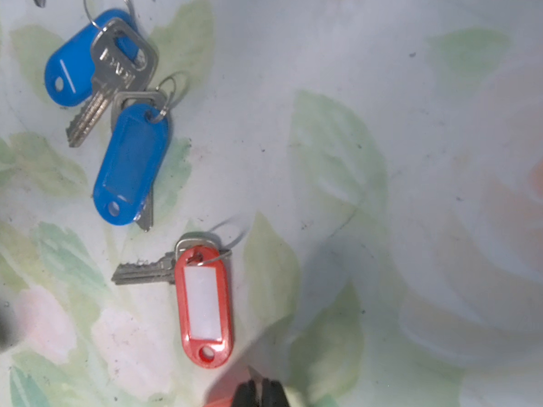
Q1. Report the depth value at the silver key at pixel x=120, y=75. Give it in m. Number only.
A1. 0.123

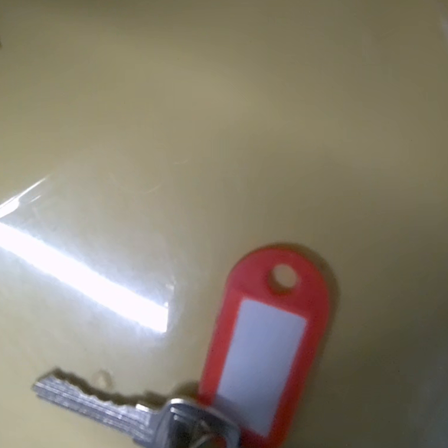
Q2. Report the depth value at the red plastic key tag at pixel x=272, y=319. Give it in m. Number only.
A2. 0.088

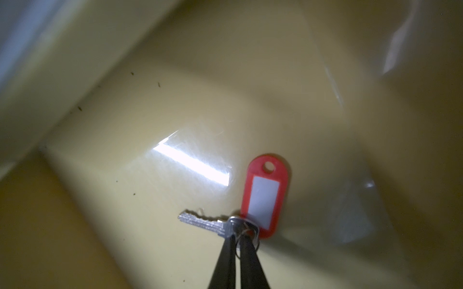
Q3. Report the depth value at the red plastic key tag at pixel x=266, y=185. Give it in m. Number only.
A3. 0.093

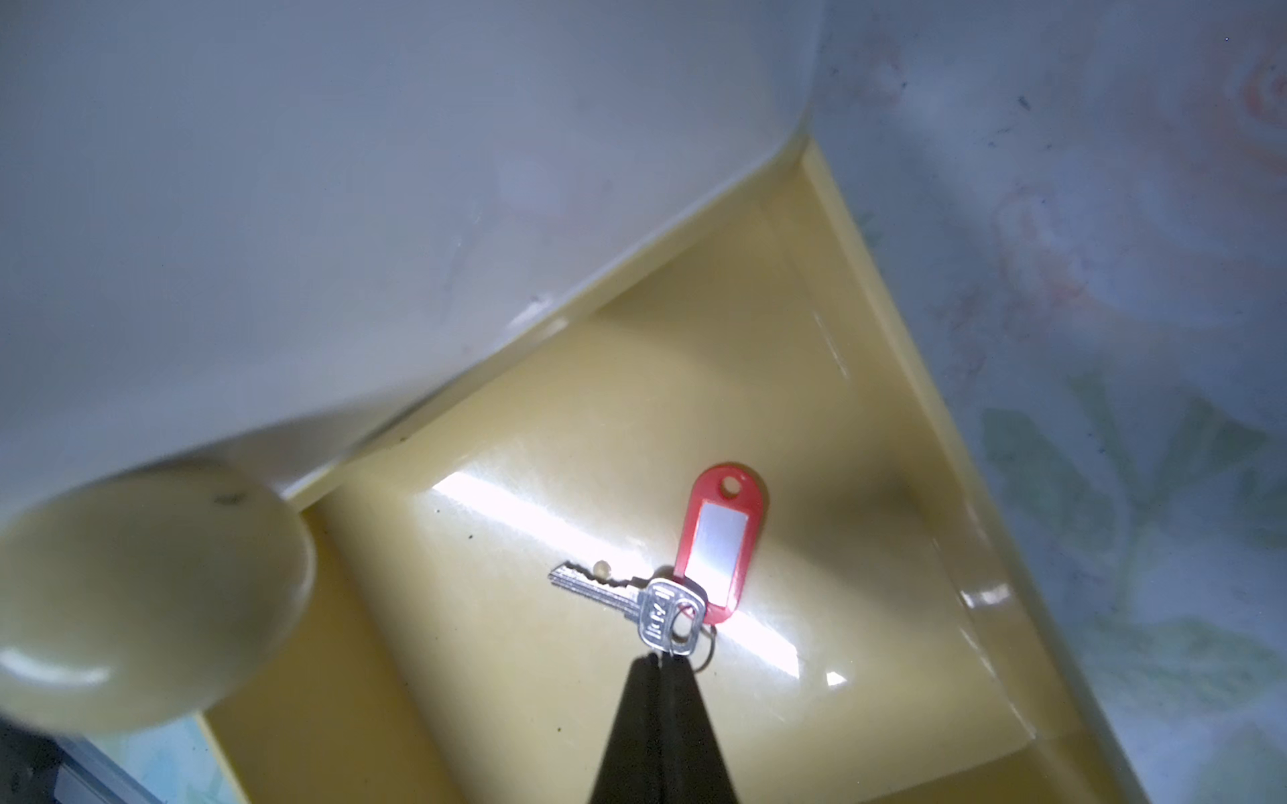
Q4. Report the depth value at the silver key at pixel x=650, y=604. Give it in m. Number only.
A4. 0.150

